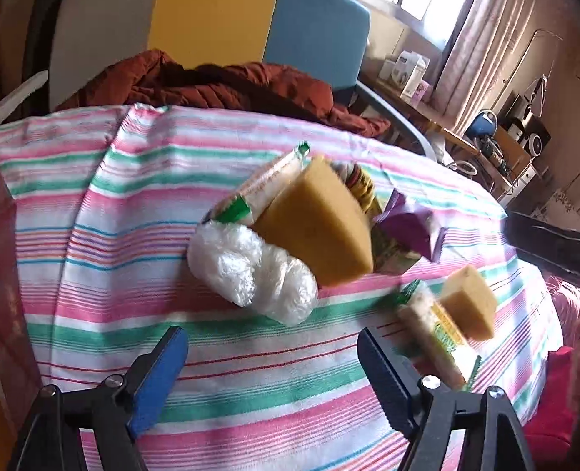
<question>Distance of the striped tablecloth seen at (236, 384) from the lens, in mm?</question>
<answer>119 millimeters</answer>
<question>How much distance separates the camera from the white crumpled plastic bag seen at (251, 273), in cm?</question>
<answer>13.4 centimeters</answer>
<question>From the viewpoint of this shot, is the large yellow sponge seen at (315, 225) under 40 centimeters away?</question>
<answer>Yep</answer>
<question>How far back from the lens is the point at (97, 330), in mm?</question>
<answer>113 millimeters</answer>
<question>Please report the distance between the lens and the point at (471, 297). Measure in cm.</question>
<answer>19.2 centimeters</answer>
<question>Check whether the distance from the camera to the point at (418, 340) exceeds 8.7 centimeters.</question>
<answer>Yep</answer>
